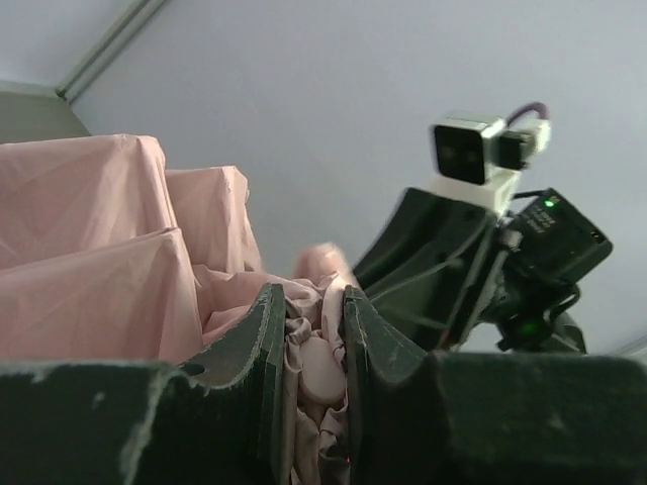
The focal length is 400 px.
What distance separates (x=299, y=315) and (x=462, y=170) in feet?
0.63

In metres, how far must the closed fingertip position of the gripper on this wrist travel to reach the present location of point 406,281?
0.10

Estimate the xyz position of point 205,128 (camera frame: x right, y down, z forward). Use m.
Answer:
(-0.222, -0.216, 0.738)

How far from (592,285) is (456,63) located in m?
0.46

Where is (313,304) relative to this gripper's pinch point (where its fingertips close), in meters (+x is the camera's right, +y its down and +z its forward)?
(0.000, 0.003, -0.011)

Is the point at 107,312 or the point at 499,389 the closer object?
the point at 499,389

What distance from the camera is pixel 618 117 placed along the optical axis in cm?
62.5

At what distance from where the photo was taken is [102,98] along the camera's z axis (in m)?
0.75

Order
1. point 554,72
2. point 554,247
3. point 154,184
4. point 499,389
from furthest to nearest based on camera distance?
point 554,72 → point 554,247 → point 154,184 → point 499,389

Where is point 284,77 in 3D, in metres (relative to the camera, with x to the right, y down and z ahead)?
(-0.070, -0.293, 0.692)

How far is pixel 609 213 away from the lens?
2.193 ft

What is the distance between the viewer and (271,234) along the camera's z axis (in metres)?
0.78

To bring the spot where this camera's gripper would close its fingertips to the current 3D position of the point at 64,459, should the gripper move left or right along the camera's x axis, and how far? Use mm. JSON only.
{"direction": "left", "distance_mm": 16}

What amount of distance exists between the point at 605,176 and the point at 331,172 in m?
0.46

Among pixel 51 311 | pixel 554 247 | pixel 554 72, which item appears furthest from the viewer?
pixel 554 72

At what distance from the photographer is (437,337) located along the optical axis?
243 millimetres

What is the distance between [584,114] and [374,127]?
337 millimetres

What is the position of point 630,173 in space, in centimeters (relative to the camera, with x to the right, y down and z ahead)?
(50.2, -11.7, 64.4)

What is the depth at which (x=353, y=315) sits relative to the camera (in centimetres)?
11.0

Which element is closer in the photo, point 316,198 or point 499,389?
point 499,389

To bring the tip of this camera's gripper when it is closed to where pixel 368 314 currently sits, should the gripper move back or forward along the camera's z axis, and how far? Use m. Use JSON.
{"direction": "back", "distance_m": 0.040}

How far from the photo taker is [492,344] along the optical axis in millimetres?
749

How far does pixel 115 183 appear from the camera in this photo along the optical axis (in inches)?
8.84

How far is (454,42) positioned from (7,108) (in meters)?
0.70

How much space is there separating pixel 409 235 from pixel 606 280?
0.64m

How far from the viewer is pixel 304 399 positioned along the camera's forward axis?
0.12 m

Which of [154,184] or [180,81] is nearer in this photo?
[154,184]
